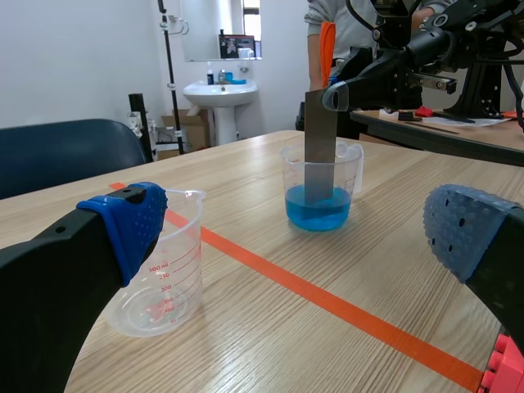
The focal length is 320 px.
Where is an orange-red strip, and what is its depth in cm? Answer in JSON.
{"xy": [439, 360], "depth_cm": 21.1}
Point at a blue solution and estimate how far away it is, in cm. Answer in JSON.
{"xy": [326, 214], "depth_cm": 36.0}
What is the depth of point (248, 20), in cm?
320.2
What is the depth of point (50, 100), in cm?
179.5
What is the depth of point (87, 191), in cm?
50.1
